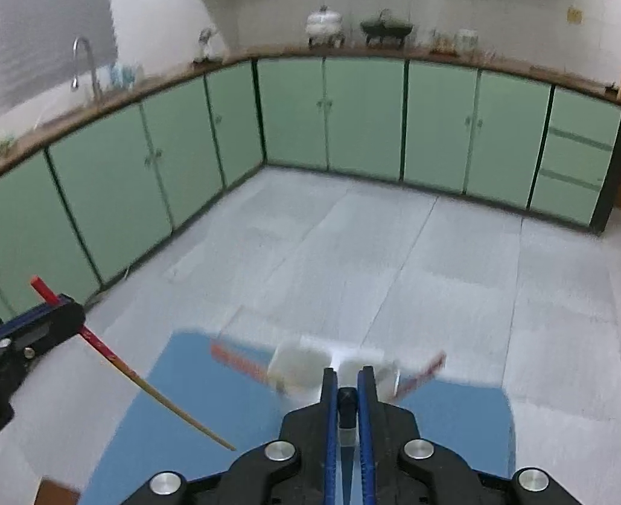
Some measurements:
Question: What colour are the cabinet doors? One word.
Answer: Green

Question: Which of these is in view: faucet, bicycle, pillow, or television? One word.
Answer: Faucet

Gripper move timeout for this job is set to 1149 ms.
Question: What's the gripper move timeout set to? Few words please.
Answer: 1149 ms

Question: What depth does the camera see the blue mat @ [468, 427] at? Give it in metres.
Answer: 0.45

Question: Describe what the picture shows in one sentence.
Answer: A gripper is over a blue mat with white containers on it, a second arm at the left holds a thin red and yellow stick, and kitchen cabinets line the room behind a pale tiled floor.

